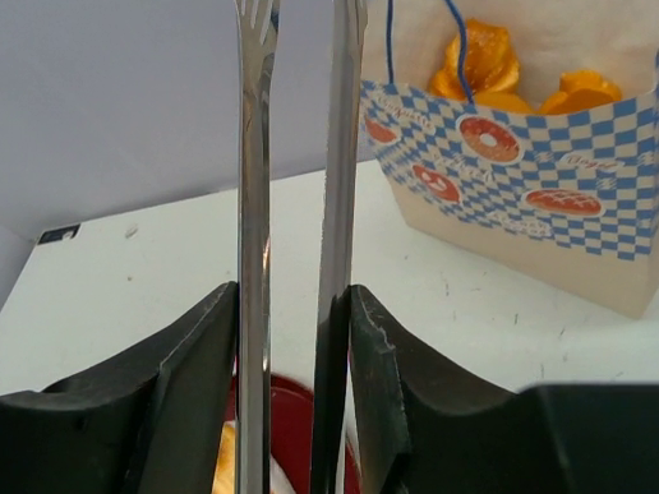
Say how far the spot at x=128, y=207 is from the spot at x=538, y=254. [cm] Reply in plain English.
=> Somewhere around 73.5 cm.
what is distance of the bag @ x=544, y=202 to the camera
[cm] Reply in plain English.
=> Maybe 39.9 cm.
Need depth of the spot at x=530, y=51 from the camera. [cm] Reply in plain English.
=> 52.8 cm.
In this picture, how far from the camera is the spot at x=571, y=4 in cm? Reply in plain English.
=> It's 47.3 cm away.
Which is the far one, the spot at x=128, y=207 or the spot at x=538, y=254? Reply in plain English.
=> It would be the spot at x=128, y=207.
